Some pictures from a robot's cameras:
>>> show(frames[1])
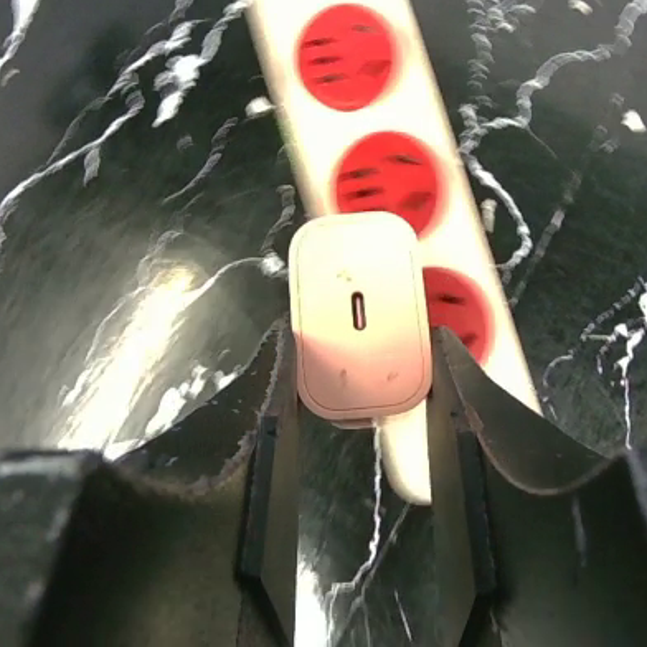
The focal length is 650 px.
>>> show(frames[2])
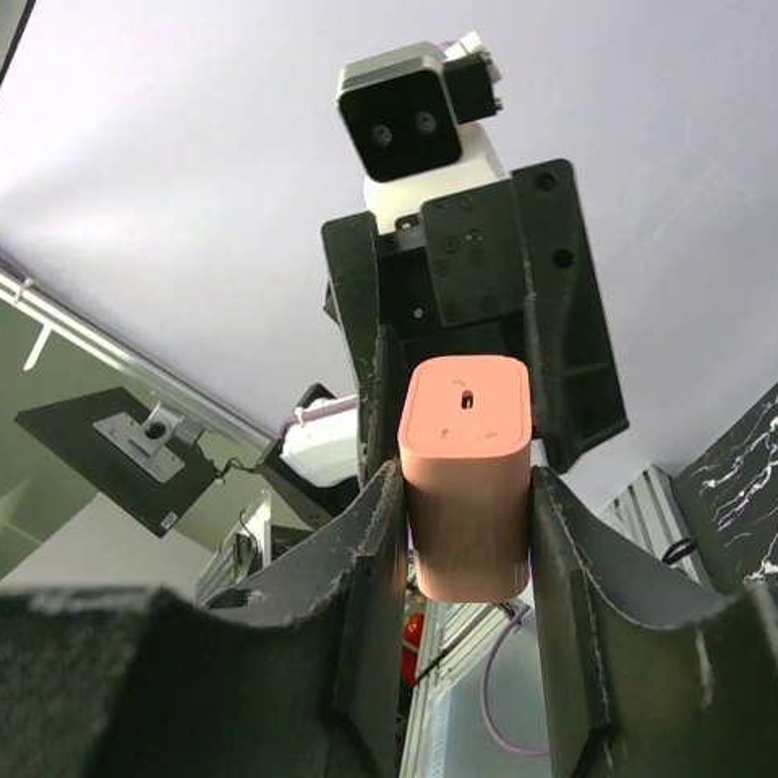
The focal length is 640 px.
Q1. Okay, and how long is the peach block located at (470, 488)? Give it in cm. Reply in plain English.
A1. 6 centimetres, roughly.

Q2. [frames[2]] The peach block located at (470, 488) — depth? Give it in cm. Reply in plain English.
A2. Approximately 13 centimetres.

